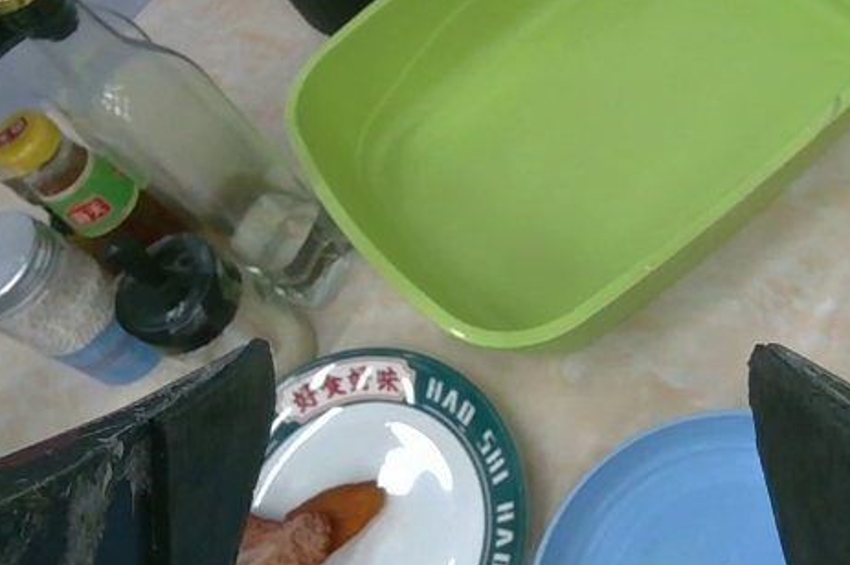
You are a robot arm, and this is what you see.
**Which is closer to the robot gripper's fingertips: the metal-lidded jar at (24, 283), or the blue plate at (663, 540)?**
blue plate

**In the image, is the gold cap at (24, 138) up or down from the metal-lidded jar?**
up

**Which direction, right or left, gets the gold cap at (24, 138) over to the blue plate at (663, 540)?**
right

**Would the fingertips end up beyond the gold cap at (24, 138) if the gripper moved forward exactly 10 in? (yes/no)**
yes

